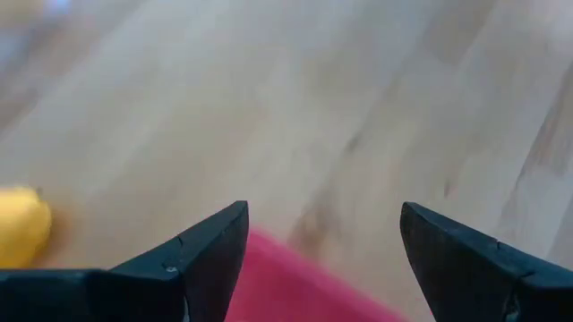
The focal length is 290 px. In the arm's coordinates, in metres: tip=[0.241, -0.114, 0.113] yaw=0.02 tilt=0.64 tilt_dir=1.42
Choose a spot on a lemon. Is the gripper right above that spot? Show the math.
Lemon: at (24, 211)
Spot straight below the gripper: (282, 232)
Gap right in the picture ≈ -0.176 m
Gap up in the picture ≈ 0.012 m
Picture right, in the arm's axes = (cos(yaw), sin(yaw)) = (cos(0.02), sin(0.02)) = (1.000, 0.020)
Picture up, in the arm's axes = (-sin(yaw), cos(yaw)) = (-0.020, 1.000)
Move = gap right × picture right + gap up × picture up = -0.176 × (1.000, 0.020) + 0.012 × (-0.020, 1.000) = (-0.176, 0.008) m
New position = tip + move = (0.241, -0.114) + (-0.176, 0.008) = (0.065, -0.106) m
Distance to move = √((-0.176)² + 0.008²) = 0.176 m
Lined up (within 0.02 m)? 0.176 ≥ 0.02, so no
